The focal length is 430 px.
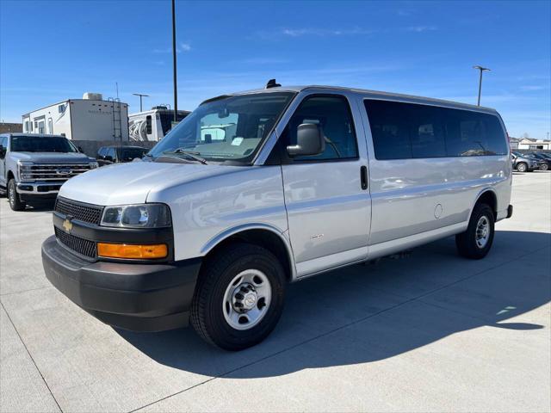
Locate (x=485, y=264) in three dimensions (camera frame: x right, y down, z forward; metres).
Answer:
(2.88, 0.79, 5.94)

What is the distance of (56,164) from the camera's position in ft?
35.0

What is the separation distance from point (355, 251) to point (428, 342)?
40.2 inches

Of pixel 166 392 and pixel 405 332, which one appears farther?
pixel 405 332

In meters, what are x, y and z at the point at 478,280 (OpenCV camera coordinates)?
(2.44, 0.89, 5.23)

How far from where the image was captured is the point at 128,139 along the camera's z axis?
2164 centimetres

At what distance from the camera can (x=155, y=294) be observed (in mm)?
2850

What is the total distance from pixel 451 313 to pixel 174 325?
2650 millimetres

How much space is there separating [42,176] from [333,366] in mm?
9704

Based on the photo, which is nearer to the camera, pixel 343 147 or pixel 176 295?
pixel 176 295

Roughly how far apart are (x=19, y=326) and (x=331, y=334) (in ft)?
9.07

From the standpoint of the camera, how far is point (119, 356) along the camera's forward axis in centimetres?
334

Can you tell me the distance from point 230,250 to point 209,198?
0.43 m

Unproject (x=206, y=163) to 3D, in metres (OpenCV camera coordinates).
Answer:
(-0.55, -0.34, 3.44)

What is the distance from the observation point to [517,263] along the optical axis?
5996 millimetres

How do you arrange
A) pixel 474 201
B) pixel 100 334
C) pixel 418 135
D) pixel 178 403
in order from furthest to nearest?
pixel 474 201 → pixel 418 135 → pixel 100 334 → pixel 178 403

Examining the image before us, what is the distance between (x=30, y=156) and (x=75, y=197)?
856cm

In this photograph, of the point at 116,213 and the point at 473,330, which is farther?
the point at 473,330

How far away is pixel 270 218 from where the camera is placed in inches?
134

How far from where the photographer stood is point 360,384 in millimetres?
2930

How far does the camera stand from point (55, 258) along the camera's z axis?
3.41m

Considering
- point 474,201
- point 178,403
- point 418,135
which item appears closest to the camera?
point 178,403

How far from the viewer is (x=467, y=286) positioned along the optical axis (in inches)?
197
